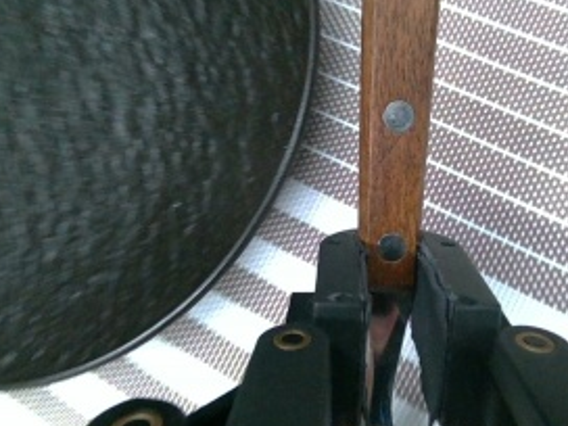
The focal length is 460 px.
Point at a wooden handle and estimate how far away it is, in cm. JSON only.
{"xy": [399, 19], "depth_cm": 7.6}
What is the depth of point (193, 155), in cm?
15.1
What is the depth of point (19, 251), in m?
0.16
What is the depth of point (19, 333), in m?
0.14
